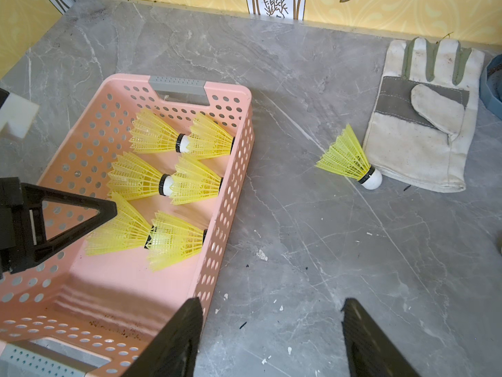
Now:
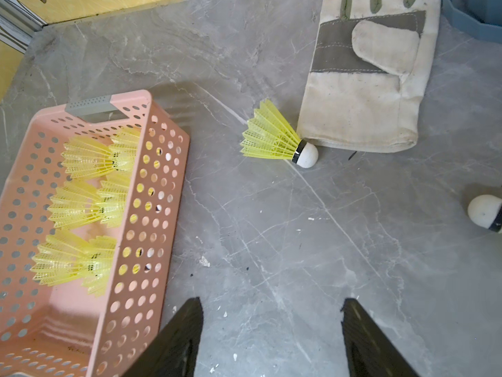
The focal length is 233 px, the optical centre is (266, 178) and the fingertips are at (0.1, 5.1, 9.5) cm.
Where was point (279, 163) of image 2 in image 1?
[342, 180]
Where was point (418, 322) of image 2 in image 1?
[461, 335]
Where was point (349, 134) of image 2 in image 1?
[407, 170]
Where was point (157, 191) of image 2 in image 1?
[234, 179]
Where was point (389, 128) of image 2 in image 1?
[441, 173]
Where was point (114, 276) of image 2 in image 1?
[207, 251]
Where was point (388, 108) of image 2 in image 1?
[440, 157]
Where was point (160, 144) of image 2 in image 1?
[244, 137]
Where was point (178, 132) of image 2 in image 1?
[251, 131]
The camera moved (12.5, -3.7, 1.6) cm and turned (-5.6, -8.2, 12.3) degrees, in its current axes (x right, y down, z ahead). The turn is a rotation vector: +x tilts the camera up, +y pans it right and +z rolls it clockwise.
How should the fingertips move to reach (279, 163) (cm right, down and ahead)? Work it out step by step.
In image 1: (342, 180)
Lens distortion: small
Corrected for the turn = (342, 180) rotated by (5.6, 8.2, -12.3) degrees = (378, 136)
Shift in x = 378 - 279 = 99 px
Pixels from centre = 378 - 266 = 112 px
Depth = (focal length × move right - pixels from centre × move ahead) / shift = (233 × 12.5 - 112 × 1.6) / 99 = (2912.5 - 179.2) / 99 = 2733.3 / 99 = 27.6 cm
Right of the camera = (x - centre x) × depth / focal length = (279 - 266) × 27.6 / 233 = 1.5 cm
Down from the camera = (y - centre y) × depth / focal length = (163 - 178) × 27.6 / 233 = -1.8 cm
Offset = (right, down, depth) - fingertips = (1.5, -1.8, 27.6) - (0.1, 5.1, 9.5) = (1.4, -6.9, 18.1) cm
If I closed now, would that point be between the fingertips? no
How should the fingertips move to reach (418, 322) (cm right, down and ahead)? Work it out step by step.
In image 1: (461, 335)
Lens distortion: small
Corrected for the turn = (461, 335) rotated by (5.6, 8.2, -12.3) degrees = (544, 273)
Shift in x = 544 - 418 = 126 px
Pixels from centre = 544 - 266 = 278 px
Depth = (focal length × move right - pixels from centre × move ahead) / shift = (233 × 12.5 - 278 × 1.6) / 126 = (2912.5 - 444.8) / 126 = 2467.7 / 126 = 19.6 cm
Right of the camera ≈ 12.8 cm
Down from the camera ≈ 11.3 cm
Offset = (right, down, depth) - fingertips = (12.8, 11.3, 19.6) - (0.1, 5.1, 9.5) = (12.7, 6.2, 10.1) cm
If I closed now, would that point be between the fingertips? no
